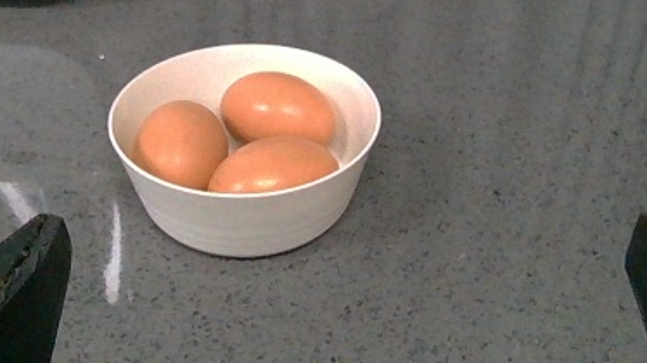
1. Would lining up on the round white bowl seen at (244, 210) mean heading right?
No.
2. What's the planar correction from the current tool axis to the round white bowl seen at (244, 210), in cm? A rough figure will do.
It's 2 cm left and 10 cm down.
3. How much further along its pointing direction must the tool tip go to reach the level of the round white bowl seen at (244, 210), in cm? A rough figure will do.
About 13 cm, forward only.
